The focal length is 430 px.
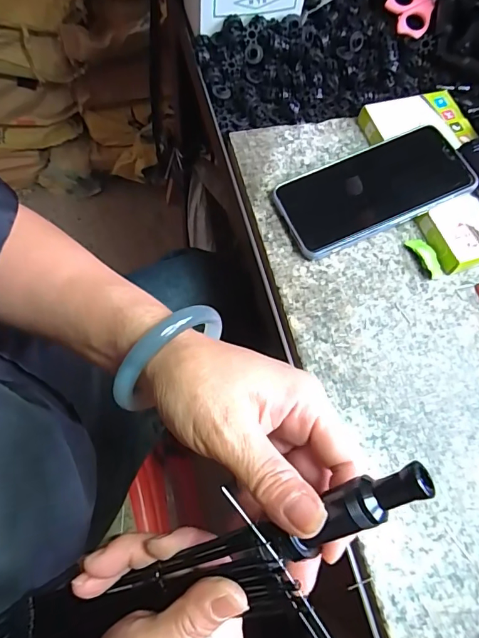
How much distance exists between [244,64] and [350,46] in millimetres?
117

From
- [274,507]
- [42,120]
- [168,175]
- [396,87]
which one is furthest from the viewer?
[42,120]

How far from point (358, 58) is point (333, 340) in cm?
32.6

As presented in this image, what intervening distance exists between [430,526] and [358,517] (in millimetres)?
142

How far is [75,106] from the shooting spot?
43.24 inches

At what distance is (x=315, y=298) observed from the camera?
332mm

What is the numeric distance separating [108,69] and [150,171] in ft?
0.96

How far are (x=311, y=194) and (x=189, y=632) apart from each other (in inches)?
11.89

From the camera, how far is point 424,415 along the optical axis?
304 millimetres

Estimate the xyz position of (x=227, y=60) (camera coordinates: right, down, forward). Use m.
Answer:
(-0.012, -0.267, 0.428)

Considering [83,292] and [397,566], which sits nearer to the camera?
[83,292]

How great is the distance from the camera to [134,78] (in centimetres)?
100.6

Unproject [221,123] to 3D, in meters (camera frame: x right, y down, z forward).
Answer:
(-0.018, -0.196, 0.417)

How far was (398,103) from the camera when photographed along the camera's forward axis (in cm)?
40.3

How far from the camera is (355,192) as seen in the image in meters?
0.35

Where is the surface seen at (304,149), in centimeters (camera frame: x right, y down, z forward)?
(6.1, -16.0, 39.4)

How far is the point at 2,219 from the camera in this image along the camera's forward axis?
0.25 m

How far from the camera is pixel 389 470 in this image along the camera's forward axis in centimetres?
28.6

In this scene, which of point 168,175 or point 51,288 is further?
point 168,175

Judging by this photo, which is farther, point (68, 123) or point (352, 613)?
point (68, 123)

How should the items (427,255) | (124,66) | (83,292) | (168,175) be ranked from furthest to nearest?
(124,66) > (168,175) > (427,255) > (83,292)

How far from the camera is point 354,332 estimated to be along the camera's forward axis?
12.71 inches

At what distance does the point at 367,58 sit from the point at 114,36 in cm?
66.8
